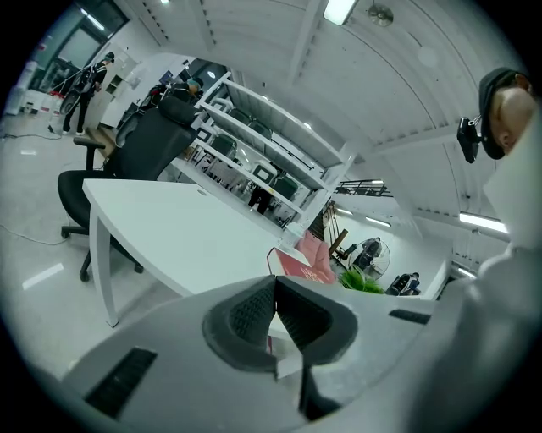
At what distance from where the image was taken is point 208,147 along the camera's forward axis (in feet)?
4.257

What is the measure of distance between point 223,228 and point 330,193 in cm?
137.8

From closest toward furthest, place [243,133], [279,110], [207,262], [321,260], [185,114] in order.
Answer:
[207,262]
[185,114]
[279,110]
[243,133]
[321,260]

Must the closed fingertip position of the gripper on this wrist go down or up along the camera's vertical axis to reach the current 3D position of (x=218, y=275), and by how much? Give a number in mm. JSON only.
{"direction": "down", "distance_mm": 67}

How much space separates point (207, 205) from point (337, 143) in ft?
9.548

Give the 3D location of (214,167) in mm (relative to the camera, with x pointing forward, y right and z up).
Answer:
(2675, -1343, 1073)

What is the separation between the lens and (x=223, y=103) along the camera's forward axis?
1272 millimetres

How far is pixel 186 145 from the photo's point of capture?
0.652 meters

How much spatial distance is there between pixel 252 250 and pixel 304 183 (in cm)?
171.9

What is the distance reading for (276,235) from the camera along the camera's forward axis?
152.9cm

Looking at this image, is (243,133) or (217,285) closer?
(217,285)

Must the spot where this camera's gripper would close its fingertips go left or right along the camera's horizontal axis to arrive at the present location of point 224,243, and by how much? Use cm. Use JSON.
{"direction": "left", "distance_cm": 14.7}

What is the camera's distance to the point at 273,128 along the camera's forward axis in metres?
1.776

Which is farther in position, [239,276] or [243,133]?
[243,133]

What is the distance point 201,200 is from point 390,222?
5156 millimetres

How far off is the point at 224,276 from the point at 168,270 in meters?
0.108

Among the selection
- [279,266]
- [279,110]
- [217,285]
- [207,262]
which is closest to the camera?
[217,285]

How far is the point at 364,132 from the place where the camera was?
1771mm

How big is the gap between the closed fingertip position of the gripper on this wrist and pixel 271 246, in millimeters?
484

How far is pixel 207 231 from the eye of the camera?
34.1 cm

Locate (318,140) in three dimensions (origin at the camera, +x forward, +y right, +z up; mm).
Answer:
(1381, 539, 888)

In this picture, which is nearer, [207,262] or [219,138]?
[207,262]

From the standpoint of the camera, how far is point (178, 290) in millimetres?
157

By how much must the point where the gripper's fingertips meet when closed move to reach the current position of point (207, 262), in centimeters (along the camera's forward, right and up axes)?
(12.4, -14.3, -4.6)

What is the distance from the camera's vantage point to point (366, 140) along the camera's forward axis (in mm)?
1846

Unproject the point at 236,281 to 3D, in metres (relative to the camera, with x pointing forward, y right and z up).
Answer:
(0.241, -0.076, -0.140)

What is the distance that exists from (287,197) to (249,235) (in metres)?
1.107
